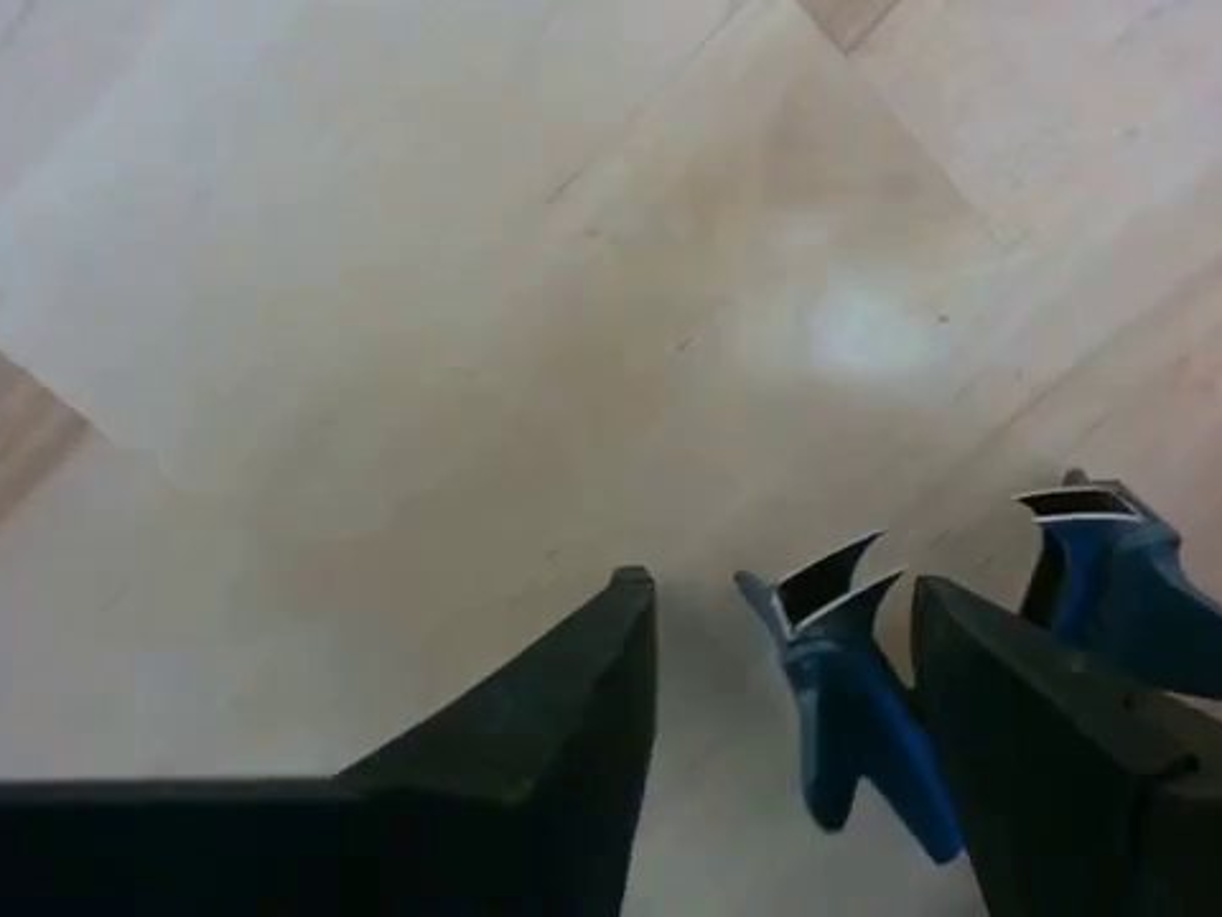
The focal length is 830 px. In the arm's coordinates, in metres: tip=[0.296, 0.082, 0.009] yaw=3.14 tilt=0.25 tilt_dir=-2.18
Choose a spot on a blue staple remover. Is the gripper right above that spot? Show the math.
Blue staple remover: pixel (859, 701)
Spot straight below the gripper: (757, 569)
Error right in the image ≈ 0.009 m
Error up in the image ≈ -0.011 m
Image right, in the arm's axes = (cos(yaw), sin(yaw)) = (cos(3.14), sin(3.14)) = (-1.000, 0.002)
Image up, in the arm's axes = (-sin(yaw), cos(yaw)) = (-0.002, -1.000)
Move = error right × image right + error up × image up = 0.009 × (-1.000, 0.002) + (-0.011) × (-0.002, -1.000) = (-0.009, 0.011) m
New position = tip + move = (0.296, 0.082) + (-0.009, 0.011) = (0.287, 0.093) m
Distance to move = √((-0.009)² + 0.011²) = 0.014 m
Lined up (within 0.02 m)? 0.014 < 0.02, so yes
